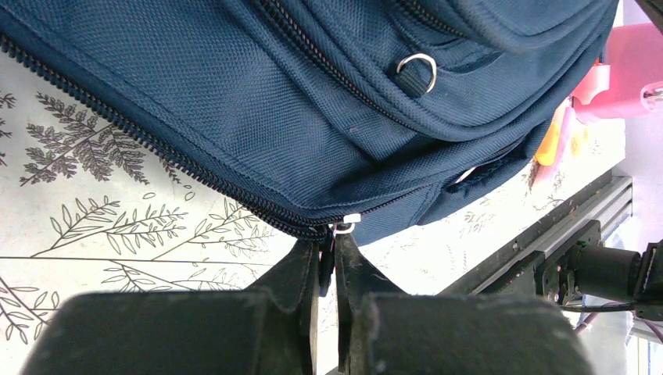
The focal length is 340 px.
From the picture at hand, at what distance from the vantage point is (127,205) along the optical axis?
141 millimetres

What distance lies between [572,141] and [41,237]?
533 millimetres

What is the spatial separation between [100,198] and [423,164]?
13.1cm

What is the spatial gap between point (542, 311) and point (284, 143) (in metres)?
0.10

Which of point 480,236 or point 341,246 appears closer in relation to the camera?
point 341,246

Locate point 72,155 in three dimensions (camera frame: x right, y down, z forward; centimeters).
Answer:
(-10.2, -1.4, 12.9)

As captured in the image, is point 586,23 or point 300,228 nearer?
point 300,228

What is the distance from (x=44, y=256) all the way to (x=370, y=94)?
0.14 meters

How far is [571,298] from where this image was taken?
0.42 meters

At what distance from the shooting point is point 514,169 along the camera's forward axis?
0.620 ft

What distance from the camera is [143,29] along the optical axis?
9.1 centimetres

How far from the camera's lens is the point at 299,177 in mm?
123

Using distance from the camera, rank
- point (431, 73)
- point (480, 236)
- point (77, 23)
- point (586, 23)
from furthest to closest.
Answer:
1. point (480, 236)
2. point (586, 23)
3. point (431, 73)
4. point (77, 23)

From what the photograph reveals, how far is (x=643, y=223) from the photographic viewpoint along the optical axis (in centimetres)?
62.2

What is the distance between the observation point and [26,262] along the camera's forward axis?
12.2 centimetres

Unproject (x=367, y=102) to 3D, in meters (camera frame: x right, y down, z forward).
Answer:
(0.012, -0.030, 0.116)

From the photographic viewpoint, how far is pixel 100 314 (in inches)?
1.29
